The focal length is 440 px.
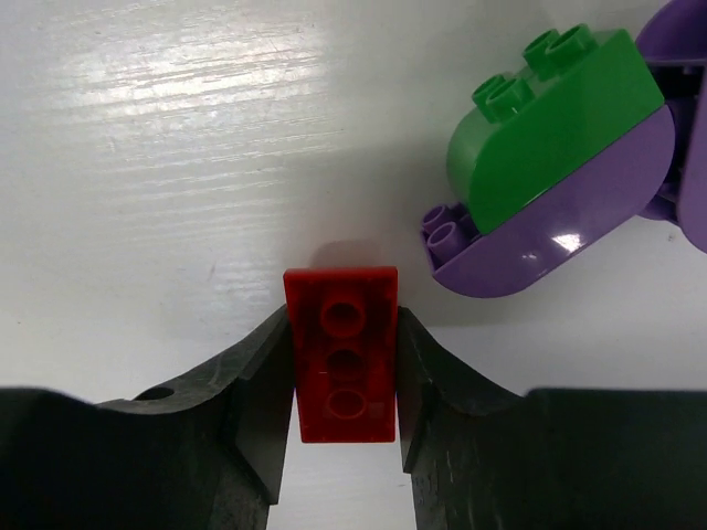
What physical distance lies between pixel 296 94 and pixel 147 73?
4.1 cm

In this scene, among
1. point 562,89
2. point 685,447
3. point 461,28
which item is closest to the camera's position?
point 685,447

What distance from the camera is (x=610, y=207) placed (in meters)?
0.101

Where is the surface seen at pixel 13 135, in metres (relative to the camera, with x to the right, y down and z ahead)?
(-0.102, -0.037, 0.125)

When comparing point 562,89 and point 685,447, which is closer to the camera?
point 685,447

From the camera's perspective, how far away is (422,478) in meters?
0.075

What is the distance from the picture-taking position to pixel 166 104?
12.2 centimetres

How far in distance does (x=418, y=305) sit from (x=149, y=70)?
107 millimetres

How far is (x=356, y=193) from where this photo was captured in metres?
0.132

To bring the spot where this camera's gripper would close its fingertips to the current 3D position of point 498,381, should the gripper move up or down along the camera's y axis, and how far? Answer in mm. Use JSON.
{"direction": "down", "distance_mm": 26}

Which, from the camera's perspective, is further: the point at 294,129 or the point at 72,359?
the point at 72,359

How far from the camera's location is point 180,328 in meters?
0.153

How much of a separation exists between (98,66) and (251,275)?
0.240 ft

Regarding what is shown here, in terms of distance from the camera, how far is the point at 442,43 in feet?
0.378

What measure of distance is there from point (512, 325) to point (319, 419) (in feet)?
0.239

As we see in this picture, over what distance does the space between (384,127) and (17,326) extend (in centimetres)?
14.6

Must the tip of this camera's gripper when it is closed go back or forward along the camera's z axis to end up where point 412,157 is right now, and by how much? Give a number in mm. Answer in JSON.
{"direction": "back", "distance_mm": 21}

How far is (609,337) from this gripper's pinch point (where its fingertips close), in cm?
9.4

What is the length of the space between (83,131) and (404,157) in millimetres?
94

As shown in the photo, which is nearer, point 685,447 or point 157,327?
point 685,447

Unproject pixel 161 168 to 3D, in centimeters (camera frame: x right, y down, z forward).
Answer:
(-6.0, -2.8, 12.9)

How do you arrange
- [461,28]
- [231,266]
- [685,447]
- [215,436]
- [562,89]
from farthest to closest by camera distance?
[231,266]
[461,28]
[562,89]
[215,436]
[685,447]

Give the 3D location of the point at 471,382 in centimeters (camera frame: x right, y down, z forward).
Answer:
(2.1, 2.3, 8.3)

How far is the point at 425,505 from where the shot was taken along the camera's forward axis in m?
0.072

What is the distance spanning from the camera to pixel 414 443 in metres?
0.085

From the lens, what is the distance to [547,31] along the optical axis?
0.107m

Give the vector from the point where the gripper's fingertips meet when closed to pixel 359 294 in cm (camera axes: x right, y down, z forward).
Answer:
(0.5, -1.0, -2.3)
